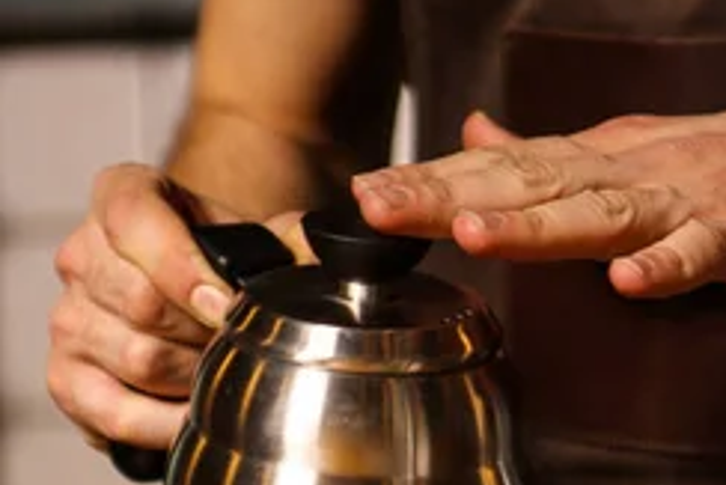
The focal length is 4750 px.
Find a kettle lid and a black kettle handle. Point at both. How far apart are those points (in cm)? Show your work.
Kettle lid: at (364, 304), depth ~ 142.8 cm
Black kettle handle: at (236, 272), depth ~ 150.5 cm
Difference across the image ~ 4.8 cm
Depth difference = 150.5 - 142.8 = 7.7 cm
Distance = sqrt(difference across the image**2 + depth difference**2) = sqrt(4.8**2 + 7.7**2) = 9.1 cm
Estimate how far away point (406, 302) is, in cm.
143.5
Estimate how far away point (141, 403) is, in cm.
163.4
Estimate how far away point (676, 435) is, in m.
1.708
